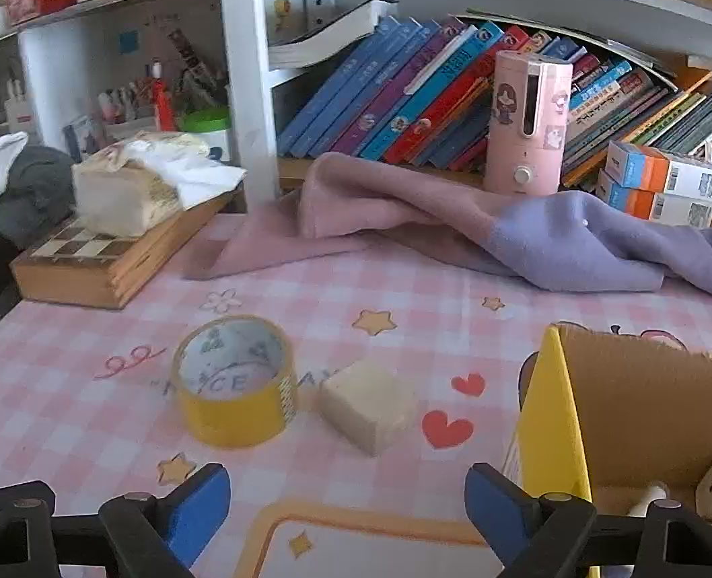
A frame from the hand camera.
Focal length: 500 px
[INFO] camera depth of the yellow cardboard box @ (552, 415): 197mm
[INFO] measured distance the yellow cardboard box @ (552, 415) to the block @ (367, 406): 131mm
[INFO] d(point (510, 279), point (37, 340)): 463mm
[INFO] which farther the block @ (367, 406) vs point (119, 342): Point (119, 342)
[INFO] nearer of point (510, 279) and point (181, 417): Point (181, 417)
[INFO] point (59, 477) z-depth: 282mm
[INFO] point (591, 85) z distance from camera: 509mm
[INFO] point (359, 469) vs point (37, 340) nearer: Point (359, 469)
